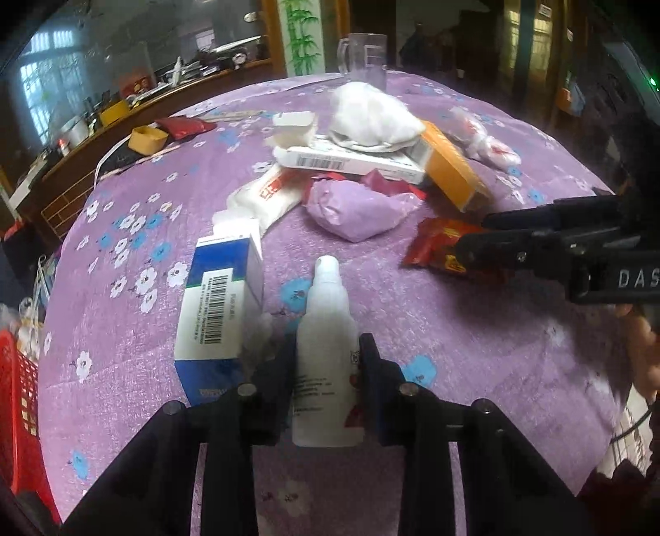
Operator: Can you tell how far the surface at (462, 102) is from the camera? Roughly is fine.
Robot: 42 cm
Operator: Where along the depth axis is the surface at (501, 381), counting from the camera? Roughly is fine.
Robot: 11 cm
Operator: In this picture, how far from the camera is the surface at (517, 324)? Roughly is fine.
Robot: 13 cm
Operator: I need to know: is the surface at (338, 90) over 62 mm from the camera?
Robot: Yes
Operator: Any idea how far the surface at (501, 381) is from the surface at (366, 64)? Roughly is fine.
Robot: 57 cm
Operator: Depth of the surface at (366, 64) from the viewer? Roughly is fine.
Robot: 39 cm
